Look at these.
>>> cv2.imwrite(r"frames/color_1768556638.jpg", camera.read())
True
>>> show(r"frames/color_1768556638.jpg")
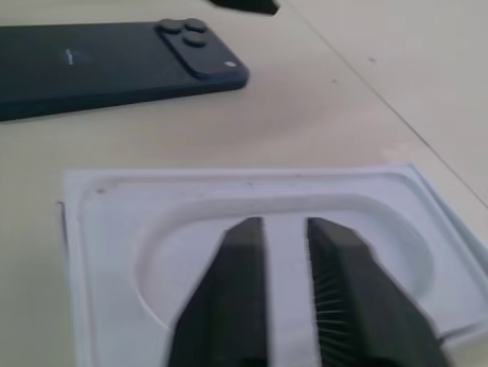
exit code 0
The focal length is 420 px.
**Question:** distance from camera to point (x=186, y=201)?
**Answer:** 5.8 in.

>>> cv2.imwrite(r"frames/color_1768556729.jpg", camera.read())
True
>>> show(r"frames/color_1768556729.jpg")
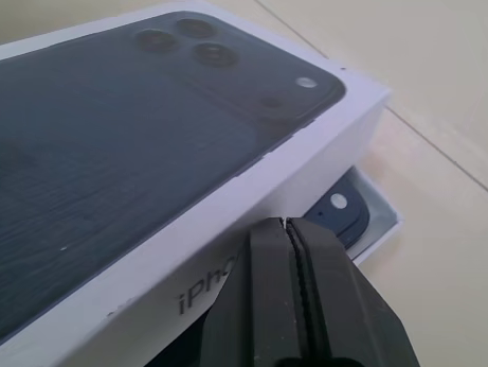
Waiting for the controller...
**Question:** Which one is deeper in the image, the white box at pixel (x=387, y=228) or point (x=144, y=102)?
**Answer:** The white box at pixel (x=387, y=228).

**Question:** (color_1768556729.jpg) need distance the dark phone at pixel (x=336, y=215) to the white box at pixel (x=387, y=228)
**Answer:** 1.1 in.

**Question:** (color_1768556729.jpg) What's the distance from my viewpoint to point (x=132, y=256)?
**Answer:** 3.2 in.

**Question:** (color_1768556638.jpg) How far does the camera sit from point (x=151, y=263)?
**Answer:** 5.3 in.

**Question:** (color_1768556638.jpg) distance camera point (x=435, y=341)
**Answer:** 2.5 in.

